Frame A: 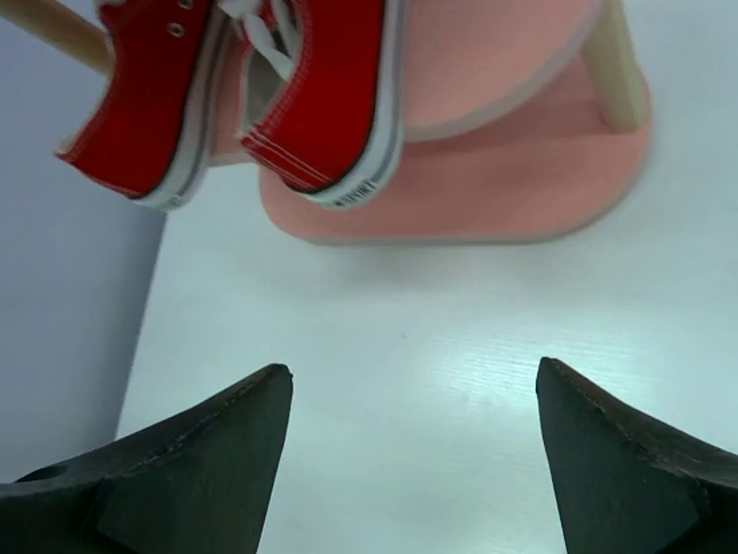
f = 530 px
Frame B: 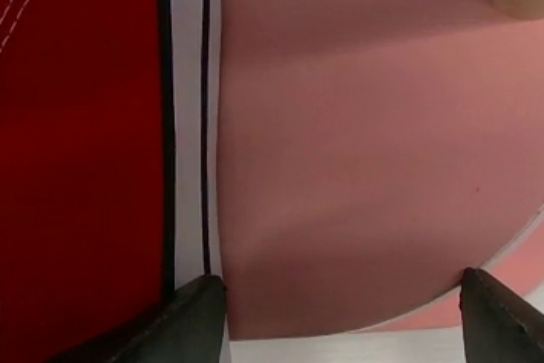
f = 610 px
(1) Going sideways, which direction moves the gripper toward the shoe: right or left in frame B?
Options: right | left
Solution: left
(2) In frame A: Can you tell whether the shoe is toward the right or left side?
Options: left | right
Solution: left
